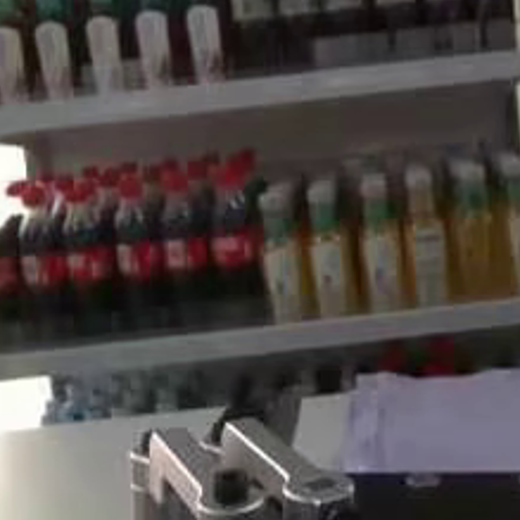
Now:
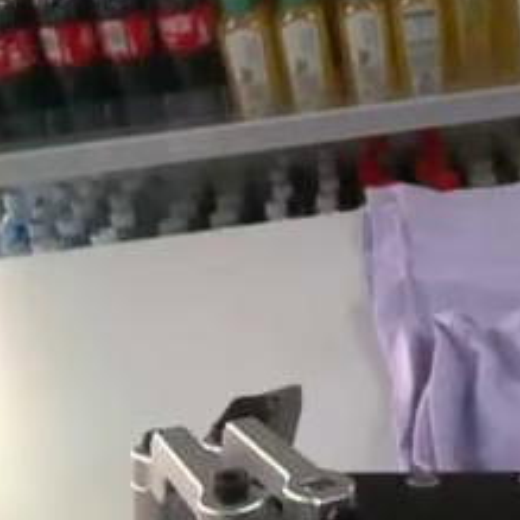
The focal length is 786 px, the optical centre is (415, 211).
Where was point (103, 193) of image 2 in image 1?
[152, 385]
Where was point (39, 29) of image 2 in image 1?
[116, 246]
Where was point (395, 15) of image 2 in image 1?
[406, 239]
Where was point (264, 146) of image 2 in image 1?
[292, 346]
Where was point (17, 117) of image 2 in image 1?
[91, 317]
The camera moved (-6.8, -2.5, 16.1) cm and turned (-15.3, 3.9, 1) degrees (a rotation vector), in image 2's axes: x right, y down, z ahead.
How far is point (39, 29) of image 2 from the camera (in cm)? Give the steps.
In image 1: (116, 246)
Lens distortion: small
With the camera's turn undone = (116, 246) rotated by (15.3, -3.9, -1) degrees = (44, 37)
Parallax in y = 37 - 29 = 8 px, too small to triangulate
Estimated depth ≈ 93.5 cm
